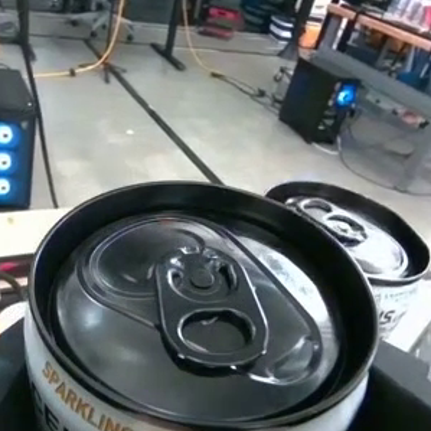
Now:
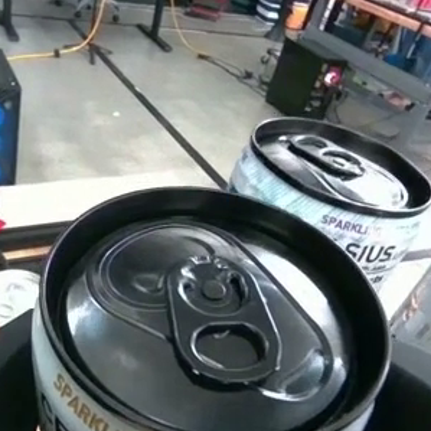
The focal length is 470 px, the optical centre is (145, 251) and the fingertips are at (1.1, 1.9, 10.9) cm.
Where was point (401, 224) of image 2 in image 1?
[400, 291]
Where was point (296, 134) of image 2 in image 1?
[302, 197]
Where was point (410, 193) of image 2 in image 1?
[409, 258]
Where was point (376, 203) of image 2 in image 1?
[377, 271]
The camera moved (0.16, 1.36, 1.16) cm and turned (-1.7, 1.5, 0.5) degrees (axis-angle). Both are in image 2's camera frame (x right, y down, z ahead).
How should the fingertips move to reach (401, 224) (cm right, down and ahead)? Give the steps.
Match in image 1: (400, 291)
Lens distortion: small
Without the rotation = (400, 291) rotated by (1.7, -1.5, -0.5) degrees = (384, 274)
Disparity in y = 274 - 224 = 50 px
Pixels from centre = 274 - 251 = 23 px
Depth = (focal length × move down - pixels from centre × move ahead) / disparity = (470 × 1.36 - 23 × 1.16) / 50 = (639.2 - 26.68) / 50 = 612.52 / 50 = 12.3 cm
Right of the camera = (x - centre x) × depth / focal length = (401 - 145) × 12.3 / 470 = 6.7 cm
Down from the camera = (y - centre y) × depth / focal length = (224 - 251) × 12.3 / 470 = -0.7 cm
From the fingertips = (right, down, depth) - fingertips = (6.7, -0.7, 12.3) - (1.1, 1.9, 10.9) = (5.6, -2.6, 1.4) cm
Between the fingers? no
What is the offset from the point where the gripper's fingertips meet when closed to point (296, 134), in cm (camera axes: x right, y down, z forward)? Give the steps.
Match in image 1: (302, 197)
Lens distortion: small
Without the rotation = (302, 197) rotated by (1.7, -1.5, -0.5) degrees = (288, 182)
Disparity in y = 182 - 134 = 48 px
Pixels from centre = 182 - 251 = -69 px
Depth = (focal length × move down - pixels from centre × move ahead) / disparity = (470 × 1.36 - (-69) × 1.16) / 48 = (639.2 - (-80.04)) / 48 = 719.24 / 48 = 15.0 cm
Right of the camera = (x - centre x) × depth / focal length = (296 - 145) × 15.0 / 470 = 4.8 cm
Down from the camera = (y - centre y) × depth / focal length = (134 - 251) × 15.0 / 470 = -3.7 cm
From the fingertips = (right, down, depth) - fingertips = (4.8, -3.7, 15.0) - (1.1, 1.9, 10.9) = (3.7, -5.6, 4.1) cm
Between the fingers? no
